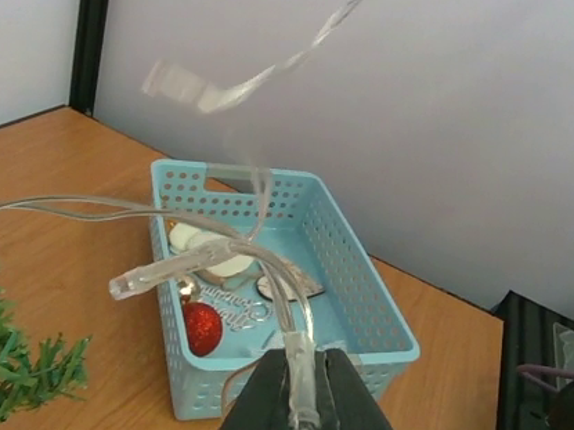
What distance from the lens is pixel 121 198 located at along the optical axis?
2.228 feet

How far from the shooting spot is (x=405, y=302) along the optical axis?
0.669 meters

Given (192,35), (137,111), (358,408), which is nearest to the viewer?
(358,408)

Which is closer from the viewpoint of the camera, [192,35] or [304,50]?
[304,50]

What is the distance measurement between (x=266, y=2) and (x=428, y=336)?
0.474 m

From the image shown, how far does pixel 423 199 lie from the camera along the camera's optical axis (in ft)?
2.429

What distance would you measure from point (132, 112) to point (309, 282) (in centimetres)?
44.2

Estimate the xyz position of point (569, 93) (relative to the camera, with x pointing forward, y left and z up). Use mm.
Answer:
(613, -329, 142)

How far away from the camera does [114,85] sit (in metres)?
0.865

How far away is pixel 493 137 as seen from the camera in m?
0.669

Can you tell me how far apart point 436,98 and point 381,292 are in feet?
0.927

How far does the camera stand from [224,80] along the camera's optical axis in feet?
2.576

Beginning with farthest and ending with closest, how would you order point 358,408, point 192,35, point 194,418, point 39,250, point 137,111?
point 137,111 > point 192,35 > point 39,250 > point 194,418 > point 358,408

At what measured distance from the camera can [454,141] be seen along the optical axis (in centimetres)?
69.0

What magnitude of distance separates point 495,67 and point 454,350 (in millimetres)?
337

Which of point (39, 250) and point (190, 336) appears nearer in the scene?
point (190, 336)

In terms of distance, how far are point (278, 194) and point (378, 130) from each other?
166 mm

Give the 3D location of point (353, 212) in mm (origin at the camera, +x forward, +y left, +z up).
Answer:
(792, -97, 5)

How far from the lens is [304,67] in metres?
0.728

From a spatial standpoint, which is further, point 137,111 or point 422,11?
point 137,111

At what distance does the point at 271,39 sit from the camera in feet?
2.396

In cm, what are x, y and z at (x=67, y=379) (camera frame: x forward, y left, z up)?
(21.4, 8.5, -6.3)

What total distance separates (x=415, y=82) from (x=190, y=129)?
0.358m
